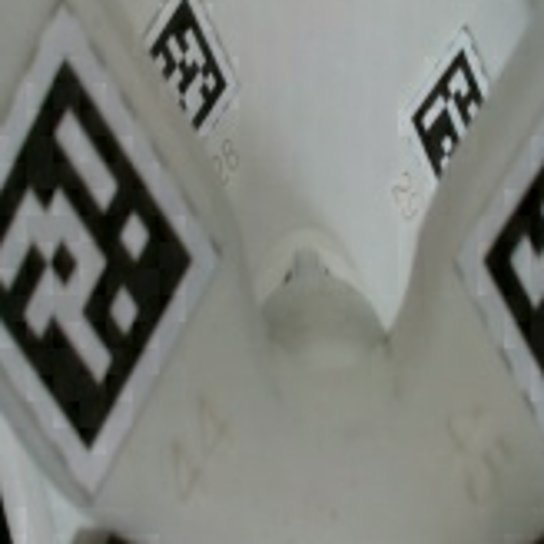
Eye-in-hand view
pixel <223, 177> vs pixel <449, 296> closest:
Pixel <449, 296>
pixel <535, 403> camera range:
2.5 inches
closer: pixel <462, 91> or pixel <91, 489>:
Pixel <91, 489>
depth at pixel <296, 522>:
2.7 inches
